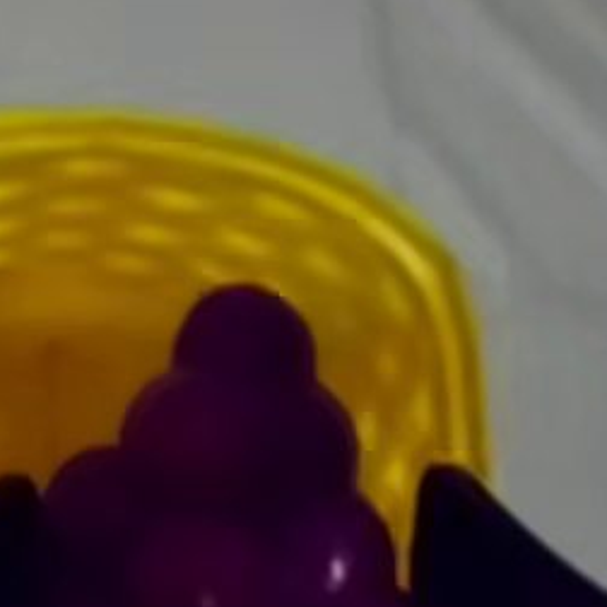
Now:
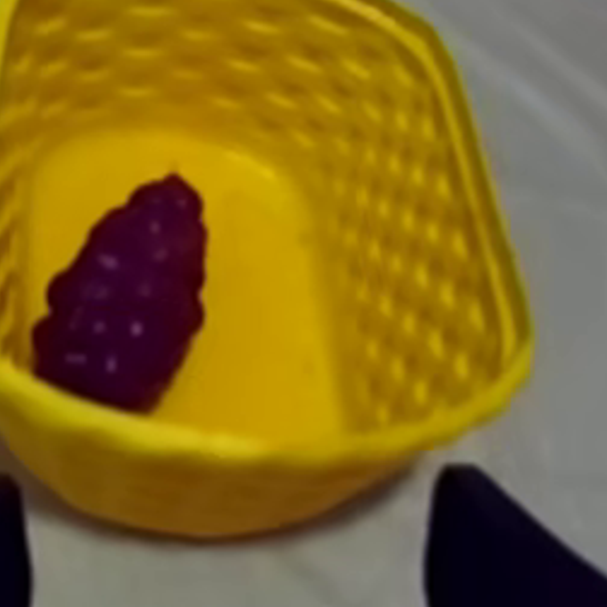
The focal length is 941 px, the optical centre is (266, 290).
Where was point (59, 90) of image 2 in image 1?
out of view
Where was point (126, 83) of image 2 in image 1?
out of view
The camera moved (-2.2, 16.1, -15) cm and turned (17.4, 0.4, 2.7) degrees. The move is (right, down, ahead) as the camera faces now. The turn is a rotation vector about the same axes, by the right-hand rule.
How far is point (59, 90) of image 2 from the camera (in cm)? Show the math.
In image 1: out of view, so can't triangulate
Depth: about 38.2 cm
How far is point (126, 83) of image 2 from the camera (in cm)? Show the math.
In image 1: out of view, so can't triangulate
Depth: about 39.8 cm
